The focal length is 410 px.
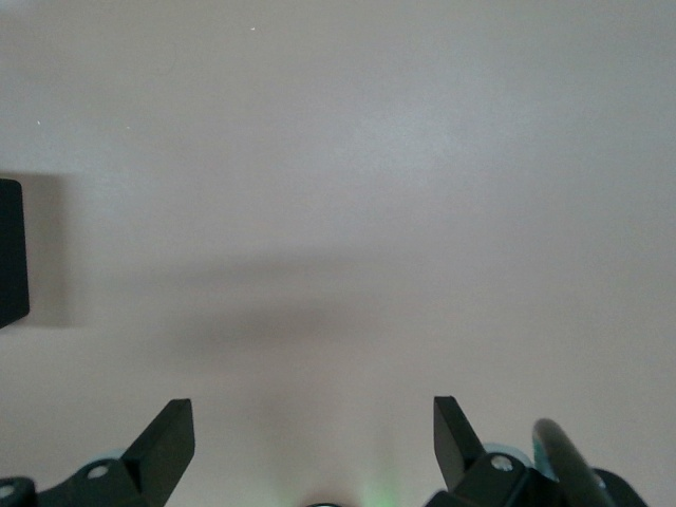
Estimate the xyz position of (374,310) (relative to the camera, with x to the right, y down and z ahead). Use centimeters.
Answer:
(5.4, 8.8, 65.8)

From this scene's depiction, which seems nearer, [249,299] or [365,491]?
[249,299]

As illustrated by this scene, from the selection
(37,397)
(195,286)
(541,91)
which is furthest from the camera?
(37,397)

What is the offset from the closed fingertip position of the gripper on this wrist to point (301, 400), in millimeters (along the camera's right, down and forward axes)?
(-55, 187, 527)

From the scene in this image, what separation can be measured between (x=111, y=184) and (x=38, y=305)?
0.25 meters

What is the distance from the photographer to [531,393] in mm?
670

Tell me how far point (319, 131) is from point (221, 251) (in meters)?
0.24

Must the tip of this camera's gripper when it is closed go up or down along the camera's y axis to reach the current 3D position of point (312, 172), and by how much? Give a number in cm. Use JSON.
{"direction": "up", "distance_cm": 18.6}

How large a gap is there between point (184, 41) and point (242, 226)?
28.6cm

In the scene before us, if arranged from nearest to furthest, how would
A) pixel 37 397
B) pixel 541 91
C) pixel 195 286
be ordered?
pixel 541 91 → pixel 195 286 → pixel 37 397

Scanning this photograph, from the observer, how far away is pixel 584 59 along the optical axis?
582 millimetres

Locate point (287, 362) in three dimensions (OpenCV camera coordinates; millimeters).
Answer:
(-88, 179, 680)

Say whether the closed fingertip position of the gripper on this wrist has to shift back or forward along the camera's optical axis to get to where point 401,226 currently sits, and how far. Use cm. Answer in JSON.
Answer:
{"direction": "forward", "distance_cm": 47.0}

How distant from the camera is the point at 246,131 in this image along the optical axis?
2.032 ft

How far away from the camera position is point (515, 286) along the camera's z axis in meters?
0.64

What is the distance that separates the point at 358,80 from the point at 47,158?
0.50 meters

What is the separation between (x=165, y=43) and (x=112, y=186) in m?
0.23

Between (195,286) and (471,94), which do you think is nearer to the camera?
(471,94)

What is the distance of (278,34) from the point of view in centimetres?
59.4

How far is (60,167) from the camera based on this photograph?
2.098 ft

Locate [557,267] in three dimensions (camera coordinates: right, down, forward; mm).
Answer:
(337, 20, 633)

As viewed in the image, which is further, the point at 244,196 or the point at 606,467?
the point at 606,467

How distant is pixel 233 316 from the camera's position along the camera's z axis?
2.200 ft

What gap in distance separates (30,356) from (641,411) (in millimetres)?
1035

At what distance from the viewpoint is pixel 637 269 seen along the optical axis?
2.062 feet

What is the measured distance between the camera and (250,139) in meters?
0.62

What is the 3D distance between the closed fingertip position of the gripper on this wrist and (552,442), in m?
0.15
